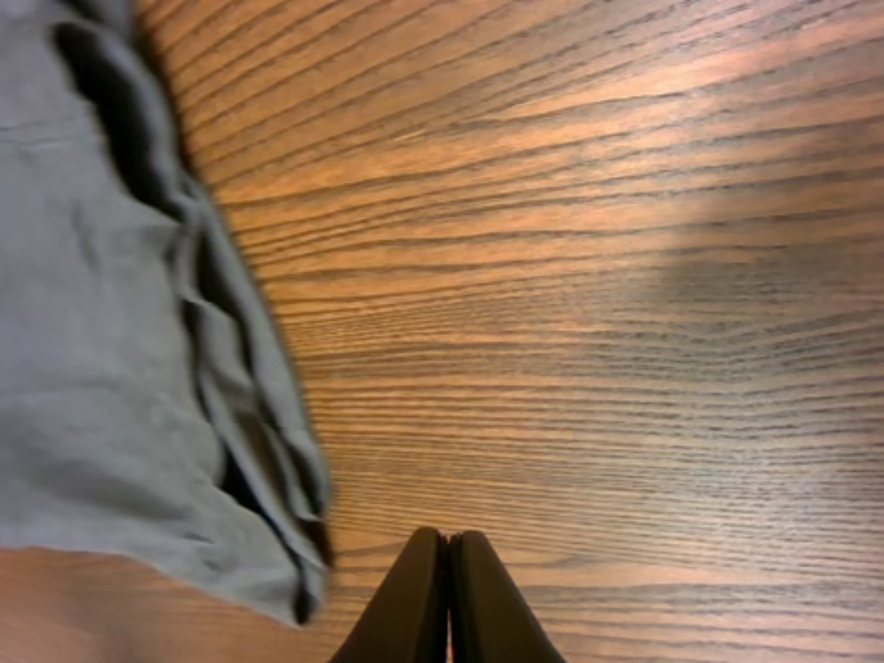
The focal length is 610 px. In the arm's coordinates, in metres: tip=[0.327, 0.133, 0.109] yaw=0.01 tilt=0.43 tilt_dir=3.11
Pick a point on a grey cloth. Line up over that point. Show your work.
Grey cloth: pixel (80, 422)
Where the gripper would land: (603, 311)
Error right in the image ≈ -0.290 m
Error up in the image ≈ -0.118 m
Image right, in the arm's axes = (cos(yaw), sin(yaw)) = (cos(0.01), sin(0.01)) = (1.000, 0.010)
Image up, in the arm's axes = (-sin(yaw), cos(yaw)) = (-0.010, 1.000)
Move = error right * image right + error up * image up = -0.290 * (1.000, 0.010) + (-0.118) * (-0.010, 1.000) = (-0.289, -0.121) m
Goal = tip + move = (0.327, 0.133) + (-0.289, -0.121) = (0.038, 0.012) m
Length of the move = sqrt((-0.289)^2 + (-0.121)^2) = 0.313 m
Lined up to begin with (within 0.02 m)? 0.313 >= 0.02, so no
